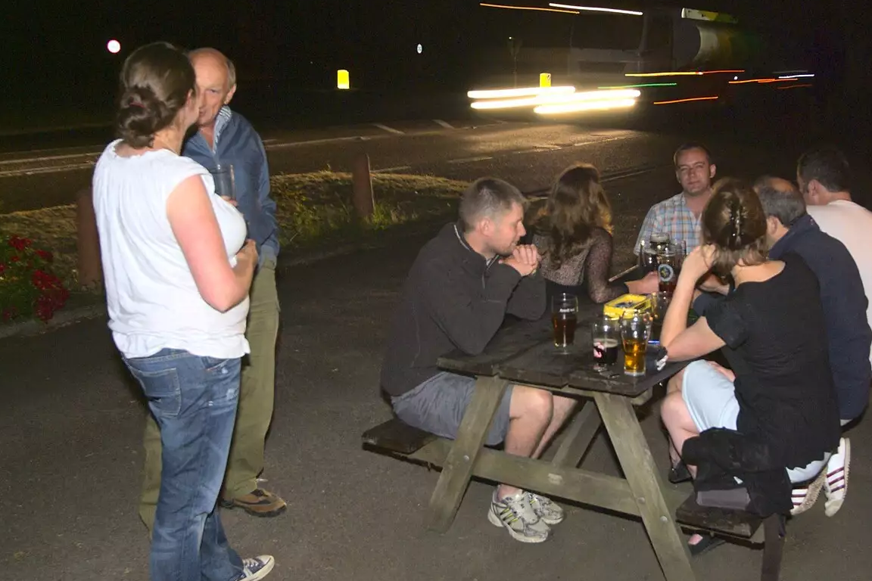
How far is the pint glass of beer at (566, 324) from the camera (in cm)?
417.6
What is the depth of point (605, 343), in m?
3.898
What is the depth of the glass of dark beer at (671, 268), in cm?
511.7
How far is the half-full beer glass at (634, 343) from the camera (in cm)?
382.0
